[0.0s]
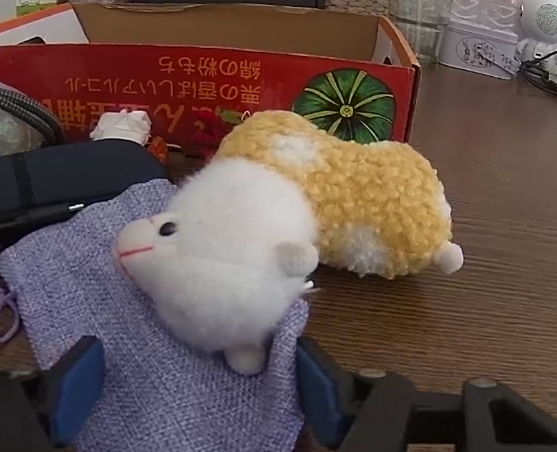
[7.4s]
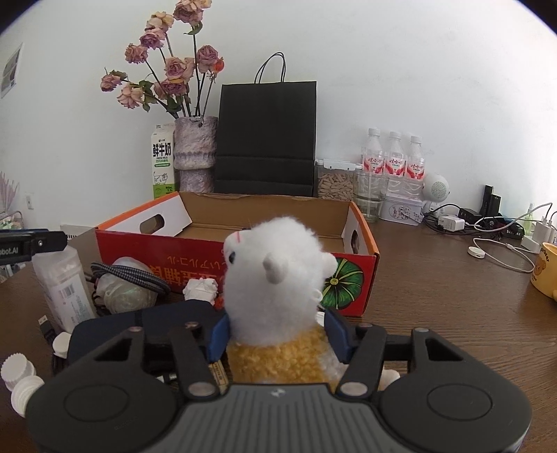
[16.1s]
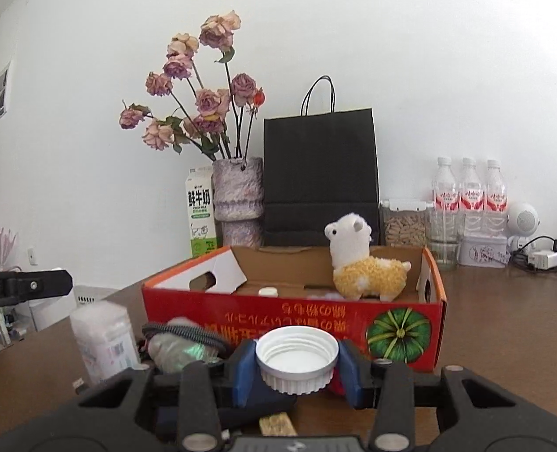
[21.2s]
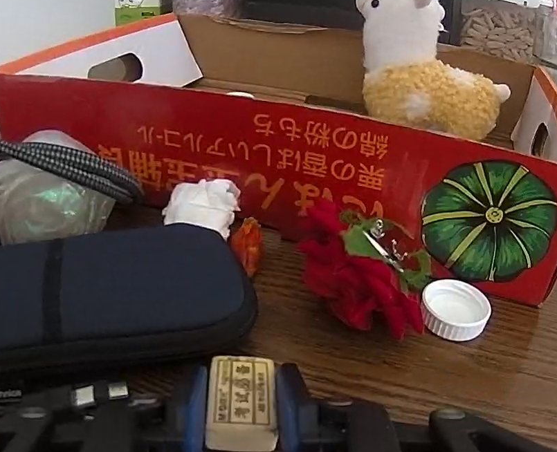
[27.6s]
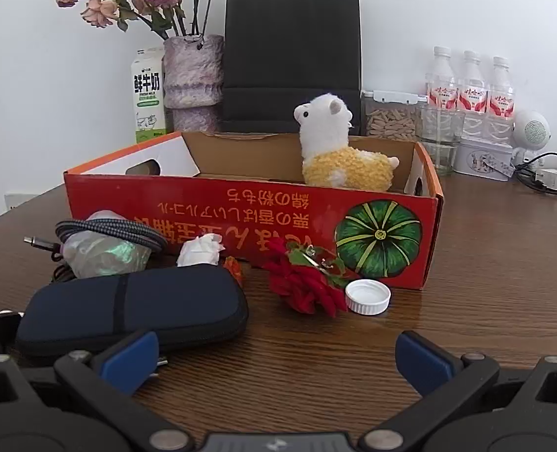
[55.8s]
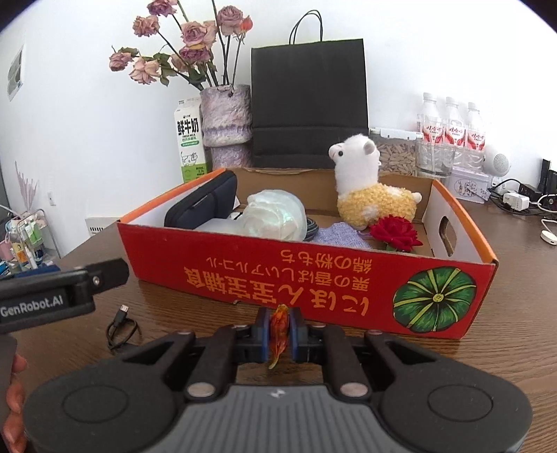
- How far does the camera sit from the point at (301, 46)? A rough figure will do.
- I'd say 467 mm.
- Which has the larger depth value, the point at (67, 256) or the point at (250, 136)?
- the point at (250, 136)
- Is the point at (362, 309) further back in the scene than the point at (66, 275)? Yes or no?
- Yes
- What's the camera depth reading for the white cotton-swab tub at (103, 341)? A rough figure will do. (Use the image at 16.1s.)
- That's 232 mm.
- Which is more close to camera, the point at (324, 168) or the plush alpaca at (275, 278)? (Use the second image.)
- the plush alpaca at (275, 278)
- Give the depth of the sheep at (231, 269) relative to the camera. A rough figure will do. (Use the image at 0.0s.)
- Estimated at 149 mm.
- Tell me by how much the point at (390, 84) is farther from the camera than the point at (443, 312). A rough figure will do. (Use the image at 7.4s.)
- Something like 314 mm.
